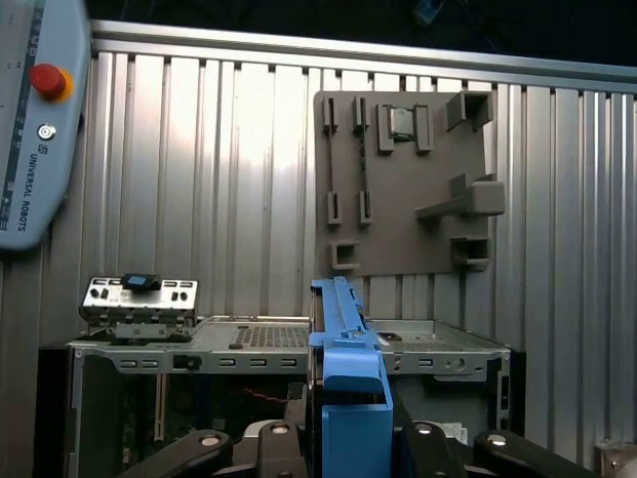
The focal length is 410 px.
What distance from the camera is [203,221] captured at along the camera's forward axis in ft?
1.513

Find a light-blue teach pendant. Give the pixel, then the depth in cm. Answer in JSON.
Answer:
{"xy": [33, 116], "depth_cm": 41.4}

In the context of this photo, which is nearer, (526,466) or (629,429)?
(526,466)

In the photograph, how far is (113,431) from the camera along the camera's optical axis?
0.396 m

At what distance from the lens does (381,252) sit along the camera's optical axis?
0.477 m

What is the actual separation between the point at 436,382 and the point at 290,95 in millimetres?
349

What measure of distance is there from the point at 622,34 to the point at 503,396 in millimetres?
1703

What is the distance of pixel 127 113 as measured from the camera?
460 mm

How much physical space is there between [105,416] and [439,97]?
0.489m

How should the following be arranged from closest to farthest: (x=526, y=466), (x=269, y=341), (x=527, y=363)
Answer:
(x=526, y=466) → (x=269, y=341) → (x=527, y=363)

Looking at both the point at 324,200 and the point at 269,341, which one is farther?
the point at 324,200

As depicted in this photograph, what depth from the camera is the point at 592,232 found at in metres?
0.513

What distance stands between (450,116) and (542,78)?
148 millimetres

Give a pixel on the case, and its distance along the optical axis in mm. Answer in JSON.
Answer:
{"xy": [249, 352], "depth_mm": 294}

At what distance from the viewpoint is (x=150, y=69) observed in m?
0.462

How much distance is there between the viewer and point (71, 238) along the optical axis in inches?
17.54

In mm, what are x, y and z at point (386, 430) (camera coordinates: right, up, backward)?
(19, -54, -113)

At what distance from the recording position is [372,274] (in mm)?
475

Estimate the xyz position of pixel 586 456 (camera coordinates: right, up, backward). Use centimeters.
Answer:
(33.6, -27.4, -49.8)
